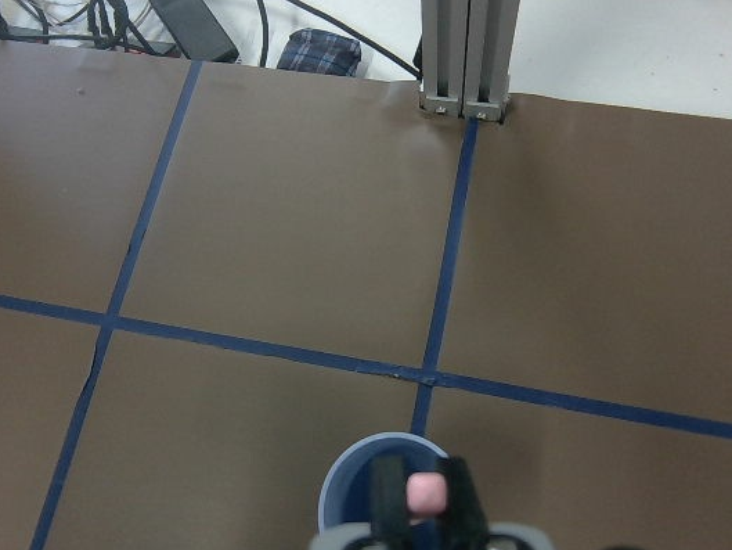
- Say whether the point at (729, 196) is located less than 800 millimetres from the camera that shot this.
- yes
- The point at (572, 373) is how far from the camera, in millimeters?
- 440 millimetres
- The point at (75, 160) or the point at (202, 419): which one is farther away from the camera?
- the point at (75, 160)
- How far does the camera sit from the point at (631, 500), in millimeters?
- 411 millimetres
- How far does the point at (385, 403) lie from the point of view of this shot, in millimeters?
- 447 millimetres
- Find the depth of the point at (282, 462). Use millimeters.
- 443 millimetres
- Now find how far the point at (202, 419) is from the point at (572, 373). Use millimeters.
- 259 millimetres
- Determine the distance from the point at (75, 160) to the point at (282, 462). Use millimeters.
- 306 millimetres
